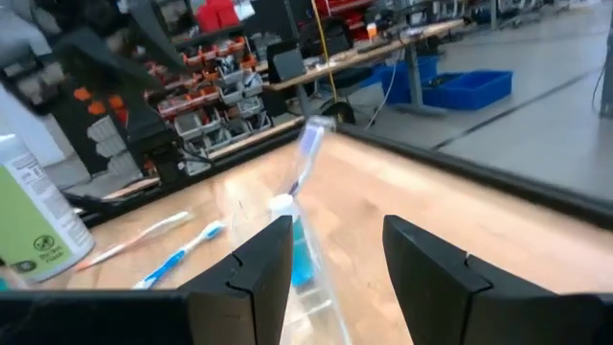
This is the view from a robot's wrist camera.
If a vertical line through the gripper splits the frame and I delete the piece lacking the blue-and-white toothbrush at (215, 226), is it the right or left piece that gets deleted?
Right
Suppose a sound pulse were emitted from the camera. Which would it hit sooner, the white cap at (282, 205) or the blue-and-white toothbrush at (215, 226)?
The white cap
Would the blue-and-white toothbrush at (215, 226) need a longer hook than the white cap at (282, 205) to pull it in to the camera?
Yes
